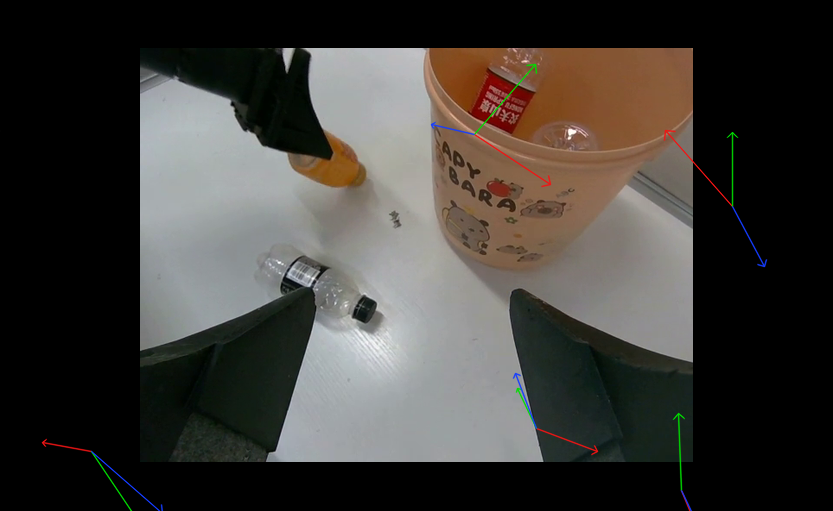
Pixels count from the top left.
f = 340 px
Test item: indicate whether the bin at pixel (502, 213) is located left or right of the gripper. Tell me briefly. Right, I think.
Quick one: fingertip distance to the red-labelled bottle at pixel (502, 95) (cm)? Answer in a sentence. The red-labelled bottle at pixel (502, 95) is 31.6 centimetres away.
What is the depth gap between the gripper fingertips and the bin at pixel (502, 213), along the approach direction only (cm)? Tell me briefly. 16.3 centimetres ahead.
